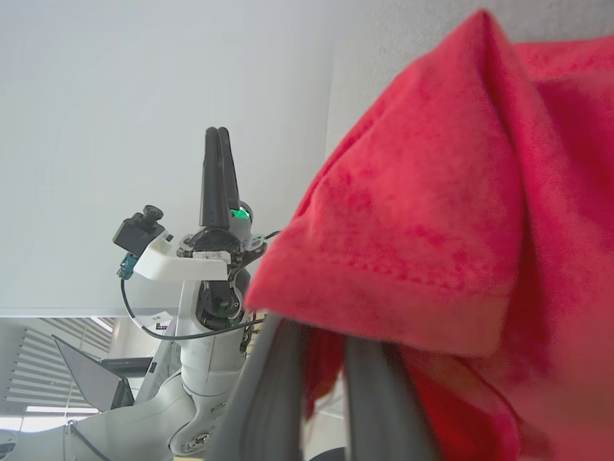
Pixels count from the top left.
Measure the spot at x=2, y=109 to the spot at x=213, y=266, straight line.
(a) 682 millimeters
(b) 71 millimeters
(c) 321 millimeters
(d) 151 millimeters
a
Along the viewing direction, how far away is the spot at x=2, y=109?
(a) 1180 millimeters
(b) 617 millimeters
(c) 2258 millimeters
b
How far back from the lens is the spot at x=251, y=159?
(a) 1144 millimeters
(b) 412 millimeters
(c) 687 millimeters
c
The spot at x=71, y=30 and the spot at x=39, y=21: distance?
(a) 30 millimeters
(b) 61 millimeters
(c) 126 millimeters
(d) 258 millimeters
b
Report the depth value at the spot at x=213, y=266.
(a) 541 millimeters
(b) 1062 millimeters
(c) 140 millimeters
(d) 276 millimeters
d
